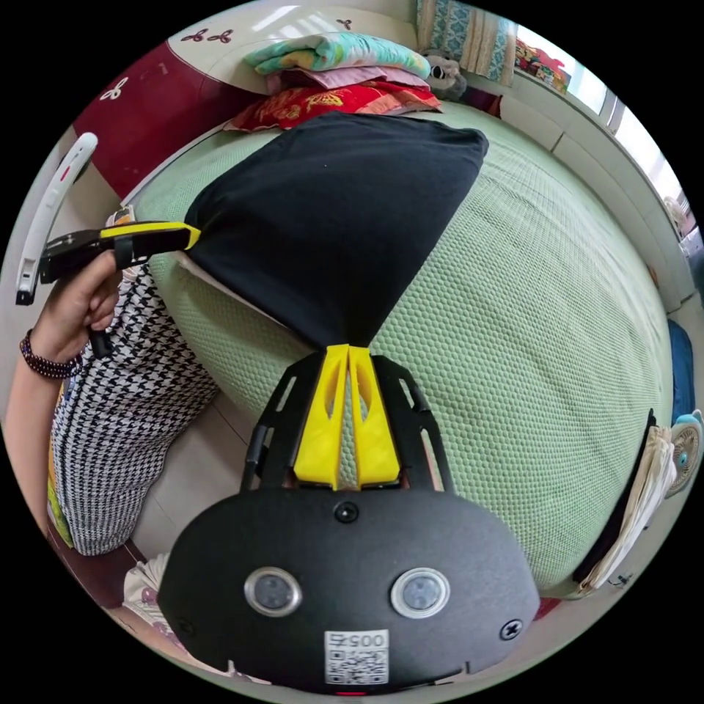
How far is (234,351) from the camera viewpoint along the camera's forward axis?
0.641ft

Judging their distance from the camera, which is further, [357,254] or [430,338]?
[430,338]

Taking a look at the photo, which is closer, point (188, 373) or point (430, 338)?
point (430, 338)

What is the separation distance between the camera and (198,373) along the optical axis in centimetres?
44.9

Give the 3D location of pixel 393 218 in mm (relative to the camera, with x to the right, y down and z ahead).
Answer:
(34, -120, 154)

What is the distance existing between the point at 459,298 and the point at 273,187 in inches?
8.60

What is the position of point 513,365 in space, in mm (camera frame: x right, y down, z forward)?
(161, 9, 170)

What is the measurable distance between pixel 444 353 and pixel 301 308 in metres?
0.133

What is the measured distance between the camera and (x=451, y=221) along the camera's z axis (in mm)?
199

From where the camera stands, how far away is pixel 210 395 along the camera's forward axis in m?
0.591

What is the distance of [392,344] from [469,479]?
0.149 meters

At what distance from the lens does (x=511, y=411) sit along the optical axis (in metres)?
0.161

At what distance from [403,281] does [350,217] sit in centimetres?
7.5

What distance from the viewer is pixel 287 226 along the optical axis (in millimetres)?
158

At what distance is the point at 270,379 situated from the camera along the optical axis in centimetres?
18.7

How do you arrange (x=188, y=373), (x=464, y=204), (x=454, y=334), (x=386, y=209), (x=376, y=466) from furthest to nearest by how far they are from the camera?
(x=188, y=373), (x=464, y=204), (x=454, y=334), (x=386, y=209), (x=376, y=466)

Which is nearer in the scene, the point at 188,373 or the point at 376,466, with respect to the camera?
the point at 376,466

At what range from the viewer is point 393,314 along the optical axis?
0.612 ft

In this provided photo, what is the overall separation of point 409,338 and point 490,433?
120 mm

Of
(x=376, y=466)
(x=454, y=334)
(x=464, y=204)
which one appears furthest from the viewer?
(x=464, y=204)

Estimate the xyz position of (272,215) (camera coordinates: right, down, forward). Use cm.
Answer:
(-7.6, -13.2, 15.6)

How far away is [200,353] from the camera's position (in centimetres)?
21.6

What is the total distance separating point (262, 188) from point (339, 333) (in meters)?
0.172
